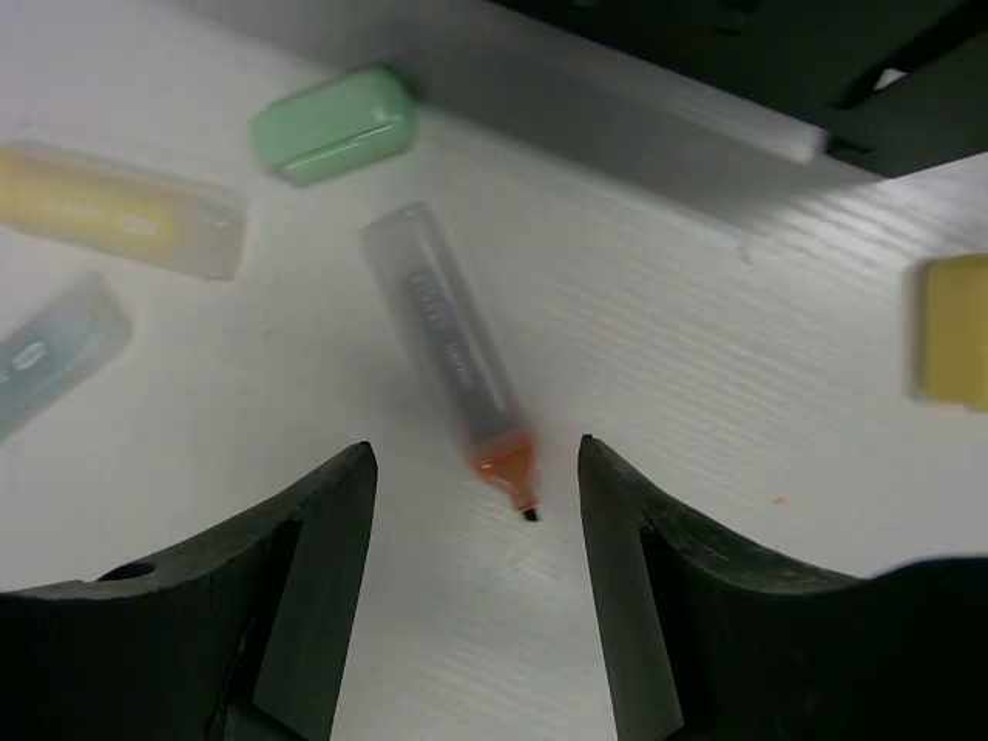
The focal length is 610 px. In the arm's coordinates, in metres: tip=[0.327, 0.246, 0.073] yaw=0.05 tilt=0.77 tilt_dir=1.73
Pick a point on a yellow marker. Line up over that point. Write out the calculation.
Yellow marker: pixel (59, 193)
Spot straight below the gripper: (493, 426)
Offset right in the image ~ -0.132 m
Offset up in the image ~ 0.073 m
Image right, in the arm's axes = (cos(yaw), sin(yaw)) = (cos(0.05), sin(0.05)) = (0.999, 0.050)
Image up, in the arm's axes = (-sin(yaw), cos(yaw)) = (-0.050, 0.999)
Move = offset right * image right + offset up * image up = -0.132 * (0.999, 0.050) + 0.073 * (-0.050, 0.999) = (-0.136, 0.066) m
New position = tip + move = (0.327, 0.246) + (-0.136, 0.066) = (0.191, 0.312) m
Length of the move = sqrt((-0.136)**2 + 0.066**2) = 0.151 m
Lined up already (within 0.02 m)? 0.151 >= 0.02, so no
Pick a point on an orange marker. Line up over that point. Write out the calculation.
Orange marker: pixel (409, 253)
Spot straight below the gripper: (493, 426)
Offset right in the image ~ -0.025 m
Offset up in the image ~ 0.052 m
Image right, in the arm's axes = (cos(yaw), sin(yaw)) = (cos(0.05), sin(0.05)) = (0.999, 0.050)
Image up, in the arm's axes = (-sin(yaw), cos(yaw)) = (-0.050, 0.999)
Move = offset right * image right + offset up * image up = -0.025 * (0.999, 0.050) + 0.052 * (-0.050, 0.999) = (-0.028, 0.051) m
New position = tip + move = (0.327, 0.246) + (-0.028, 0.051) = (0.299, 0.297) m
Length of the move = sqrt((-0.028)**2 + 0.051**2) = 0.058 m
Lined up already (within 0.02 m)? 0.058 >= 0.02, so no
